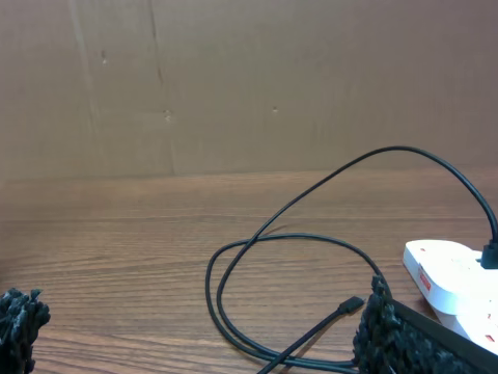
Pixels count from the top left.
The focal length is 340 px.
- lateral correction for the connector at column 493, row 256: Right
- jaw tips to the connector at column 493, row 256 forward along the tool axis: 14.5 centimetres
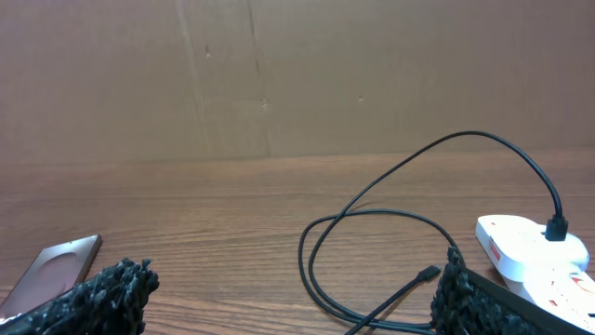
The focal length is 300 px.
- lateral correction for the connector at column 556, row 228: Right
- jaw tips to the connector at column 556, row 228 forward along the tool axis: 14.5 centimetres
